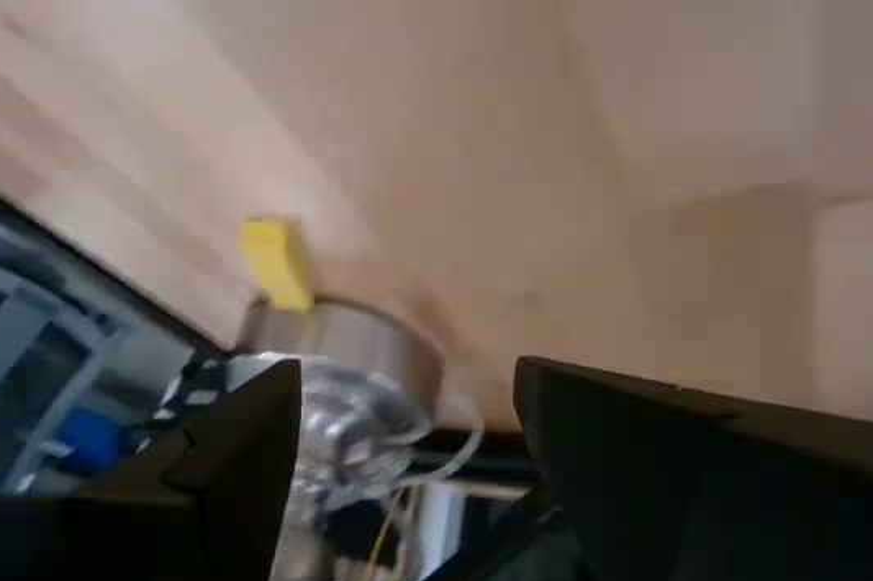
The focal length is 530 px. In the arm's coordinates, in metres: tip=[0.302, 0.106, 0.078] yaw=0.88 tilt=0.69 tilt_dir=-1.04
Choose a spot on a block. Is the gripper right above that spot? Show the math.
Block: at (272, 261)
Where the gripper would land: (486, 103)
Gap right in the picture: about -0.076 m
Gap up in the picture: about -0.092 m
Picture right, in the arm's axes = (cos(yaw), sin(yaw)) = (cos(0.88), sin(0.88)) = (0.637, 0.771)
Picture up, in the arm's axes = (-sin(yaw), cos(yaw)) = (-0.771, 0.637)
Move = gap right * picture right + gap up * picture up = -0.076 * (0.637, 0.771) + (-0.092) * (-0.771, 0.637) = (0.023, -0.117) m
Goal = tip + move = (0.302, 0.106) + (0.023, -0.117) = (0.325, -0.011) m
Distance to move = sqrt(0.023^2 + (-0.117)^2) = 0.119 m
Lined up (within 0.02 m)? 0.119 >= 0.02, so no
